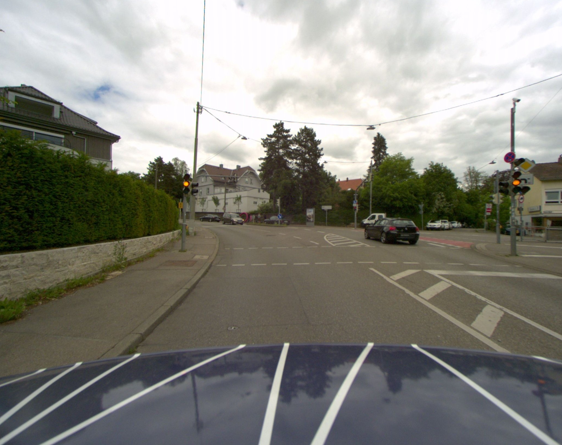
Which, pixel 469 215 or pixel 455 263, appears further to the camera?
pixel 469 215

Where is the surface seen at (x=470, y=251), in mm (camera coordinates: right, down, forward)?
(9187, 1379, 11807)

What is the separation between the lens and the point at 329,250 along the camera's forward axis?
11713mm

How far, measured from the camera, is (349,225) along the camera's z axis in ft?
124

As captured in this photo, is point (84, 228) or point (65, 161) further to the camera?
point (84, 228)

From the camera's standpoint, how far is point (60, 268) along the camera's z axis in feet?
17.5

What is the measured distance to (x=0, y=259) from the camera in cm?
456

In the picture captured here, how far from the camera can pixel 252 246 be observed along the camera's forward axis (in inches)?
530

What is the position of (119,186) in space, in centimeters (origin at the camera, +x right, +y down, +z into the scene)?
(-540, -120, 850)

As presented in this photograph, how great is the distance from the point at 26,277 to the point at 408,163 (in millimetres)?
40473

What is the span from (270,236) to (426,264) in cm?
1228

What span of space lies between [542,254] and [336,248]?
8861 millimetres

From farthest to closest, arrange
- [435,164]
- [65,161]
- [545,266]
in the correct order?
1. [435,164]
2. [545,266]
3. [65,161]

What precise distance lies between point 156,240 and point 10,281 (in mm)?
7063

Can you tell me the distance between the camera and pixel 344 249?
12.0 meters

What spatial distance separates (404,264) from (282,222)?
24.6 metres

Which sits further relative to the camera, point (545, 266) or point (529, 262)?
point (529, 262)

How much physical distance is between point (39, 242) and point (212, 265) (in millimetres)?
4482

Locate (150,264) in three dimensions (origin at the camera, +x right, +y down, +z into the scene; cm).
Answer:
(-420, 136, 823)

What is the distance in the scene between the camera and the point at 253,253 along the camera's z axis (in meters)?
11.1

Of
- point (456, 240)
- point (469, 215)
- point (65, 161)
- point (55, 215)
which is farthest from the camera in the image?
point (469, 215)

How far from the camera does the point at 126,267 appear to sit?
7.37 metres

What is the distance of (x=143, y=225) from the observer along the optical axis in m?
10.4
